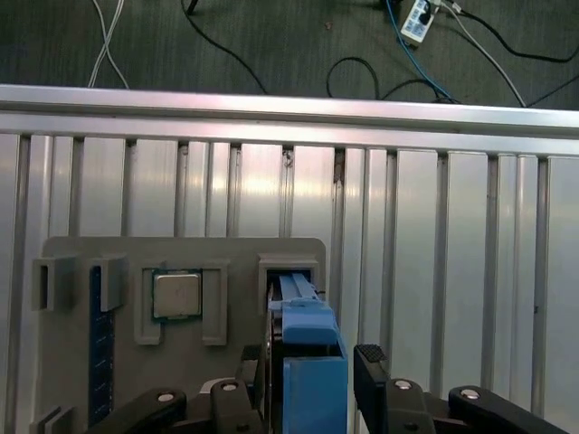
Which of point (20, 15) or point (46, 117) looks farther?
point (20, 15)

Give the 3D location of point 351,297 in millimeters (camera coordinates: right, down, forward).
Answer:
(49, 59, 273)

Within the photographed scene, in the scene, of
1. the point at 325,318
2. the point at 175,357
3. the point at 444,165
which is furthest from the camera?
the point at 444,165

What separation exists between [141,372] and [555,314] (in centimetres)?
31.7

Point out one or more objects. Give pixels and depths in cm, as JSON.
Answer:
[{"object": "disk", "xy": [306, 329], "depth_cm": 12.6}, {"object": "chip", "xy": [176, 295], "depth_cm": 25.2}]

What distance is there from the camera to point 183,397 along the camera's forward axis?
0.102 m

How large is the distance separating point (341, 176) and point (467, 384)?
0.187 metres

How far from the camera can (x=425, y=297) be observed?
0.902 feet

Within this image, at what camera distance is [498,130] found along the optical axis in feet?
0.918

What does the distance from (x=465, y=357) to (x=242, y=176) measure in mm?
221

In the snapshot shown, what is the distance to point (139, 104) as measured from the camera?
271 millimetres

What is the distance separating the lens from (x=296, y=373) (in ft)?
0.376

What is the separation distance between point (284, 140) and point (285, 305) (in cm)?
16.4

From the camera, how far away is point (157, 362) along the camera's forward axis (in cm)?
26.0

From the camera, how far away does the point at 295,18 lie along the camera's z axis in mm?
1130

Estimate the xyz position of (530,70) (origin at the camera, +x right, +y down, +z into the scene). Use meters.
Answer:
(0.788, -0.487, 1.150)

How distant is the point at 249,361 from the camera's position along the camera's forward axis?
130mm

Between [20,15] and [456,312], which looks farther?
[20,15]
